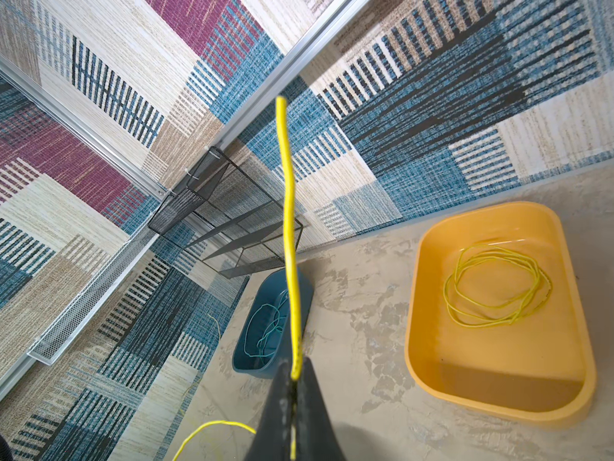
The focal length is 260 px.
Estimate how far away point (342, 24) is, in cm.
33.6
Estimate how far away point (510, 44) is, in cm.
33.8
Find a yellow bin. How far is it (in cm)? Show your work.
Position in the image: (518, 372)
Endpoints: (467, 212), (512, 419)
Size in the image = √((512 − 467)² + (419 − 212)²) = 212 px
True size ≈ 24.8 cm
Depth = focal length × true size ÷ size in the image = 260 × 24.8 ÷ 212 = 30.4 cm
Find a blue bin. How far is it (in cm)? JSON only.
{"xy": [265, 368], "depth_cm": 49.5}
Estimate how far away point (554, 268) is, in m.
0.323
